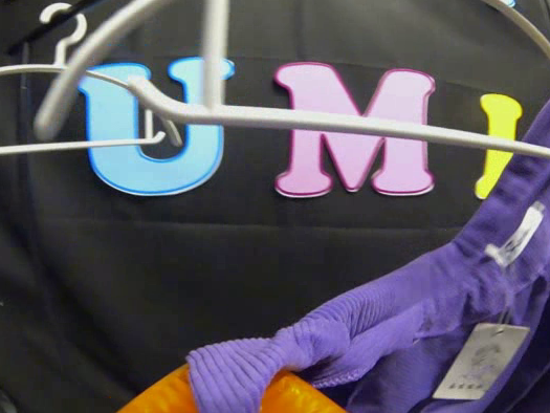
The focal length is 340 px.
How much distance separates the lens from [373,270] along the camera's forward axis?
0.68m

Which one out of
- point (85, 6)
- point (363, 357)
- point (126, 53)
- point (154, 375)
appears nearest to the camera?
point (363, 357)

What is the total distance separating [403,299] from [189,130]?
544 mm

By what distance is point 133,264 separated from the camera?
2.102 feet

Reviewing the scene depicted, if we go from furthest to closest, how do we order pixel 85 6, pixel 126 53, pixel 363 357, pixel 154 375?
1. pixel 154 375
2. pixel 126 53
3. pixel 85 6
4. pixel 363 357

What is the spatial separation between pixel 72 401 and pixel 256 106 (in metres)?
1.02

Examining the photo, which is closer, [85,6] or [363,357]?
[363,357]

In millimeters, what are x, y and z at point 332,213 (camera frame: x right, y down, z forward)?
(113, 16, 650)

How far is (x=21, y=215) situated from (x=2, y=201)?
0.07 meters

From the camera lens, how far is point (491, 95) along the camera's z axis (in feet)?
2.09

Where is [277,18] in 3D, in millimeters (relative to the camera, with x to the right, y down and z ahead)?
(18, -439, 593)

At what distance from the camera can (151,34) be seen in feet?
1.88

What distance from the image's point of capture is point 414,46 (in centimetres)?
62.1

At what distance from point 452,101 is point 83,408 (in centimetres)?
132.2

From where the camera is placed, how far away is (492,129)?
0.66 metres

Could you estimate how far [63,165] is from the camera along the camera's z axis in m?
0.59

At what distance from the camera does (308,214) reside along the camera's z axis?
0.65 m

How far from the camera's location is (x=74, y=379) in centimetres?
67.6

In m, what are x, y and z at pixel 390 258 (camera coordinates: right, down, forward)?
(0.247, 0.125, 0.679)

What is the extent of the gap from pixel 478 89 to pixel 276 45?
0.48 meters

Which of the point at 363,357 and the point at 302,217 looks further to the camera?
the point at 302,217

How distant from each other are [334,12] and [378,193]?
0.45 m
